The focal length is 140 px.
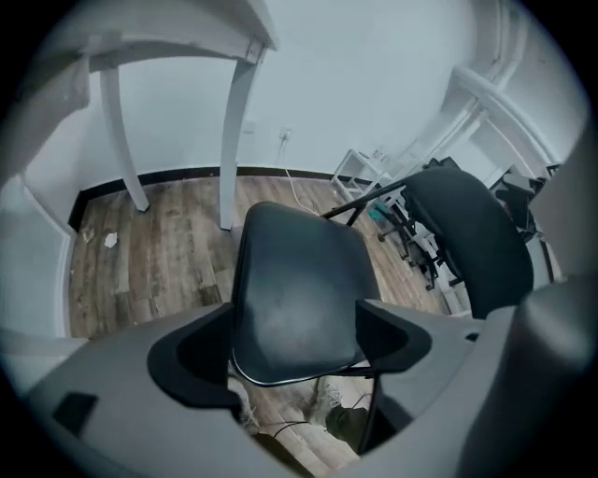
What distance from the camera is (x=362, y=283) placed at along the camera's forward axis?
1.136 ft

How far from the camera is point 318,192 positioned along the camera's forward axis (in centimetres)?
123.3

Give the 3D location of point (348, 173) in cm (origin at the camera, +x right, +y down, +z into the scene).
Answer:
(58.8, -74.8, 150.2)

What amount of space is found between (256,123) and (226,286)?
883mm

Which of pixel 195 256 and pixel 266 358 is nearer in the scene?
pixel 266 358

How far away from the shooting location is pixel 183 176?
69.2 cm

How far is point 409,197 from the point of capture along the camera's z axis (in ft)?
3.33

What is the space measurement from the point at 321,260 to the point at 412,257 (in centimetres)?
175.2

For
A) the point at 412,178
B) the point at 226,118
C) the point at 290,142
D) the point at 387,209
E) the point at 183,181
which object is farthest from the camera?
the point at 387,209

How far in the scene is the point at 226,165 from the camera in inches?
15.72

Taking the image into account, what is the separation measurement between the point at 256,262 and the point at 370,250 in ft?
3.67

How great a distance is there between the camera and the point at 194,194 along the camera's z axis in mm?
704

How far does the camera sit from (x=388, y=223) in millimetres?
1595

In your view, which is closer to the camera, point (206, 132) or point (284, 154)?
point (206, 132)

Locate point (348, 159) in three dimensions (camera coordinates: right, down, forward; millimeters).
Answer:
(518, -802, 1288)

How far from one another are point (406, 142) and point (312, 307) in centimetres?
229.1

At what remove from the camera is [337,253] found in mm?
363
